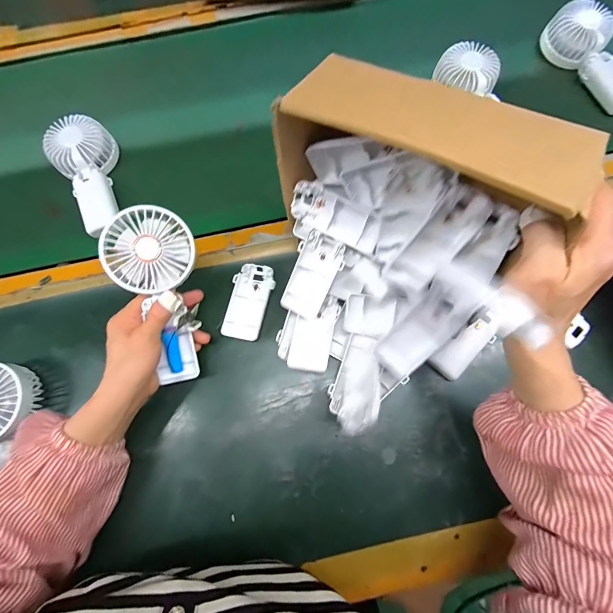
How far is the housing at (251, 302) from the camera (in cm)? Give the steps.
Endpoints: (258, 265), (239, 339)
Physical size ≈ 9.4 cm
Size in pixels = √((258 - 239)² + (339 - 265)²) = 76 px
Focal length ≈ 320 px
Distance from the camera = focal length · physical size / size in pixels = 320 · 9.4 / 76 = 39.6 cm
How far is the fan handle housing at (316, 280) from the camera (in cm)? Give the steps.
Endpoints: (330, 239), (293, 312)
Physical size ≈ 9.2 cm
Size in pixels = √((330 - 293)² + (312 - 239)²) = 82 px
Distance from the camera = focal length · physical size / size in pixels = 320 · 9.2 / 82 = 35.9 cm
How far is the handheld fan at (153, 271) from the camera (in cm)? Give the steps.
Endpoints: (120, 210), (199, 374)
Physical size ≈ 19.1 cm
Size in pixels = √((199 - 120)² + (374 - 210)²) = 182 px
Distance from the camera = focal length · physical size / size in pixels = 320 · 19.1 / 182 = 33.6 cm
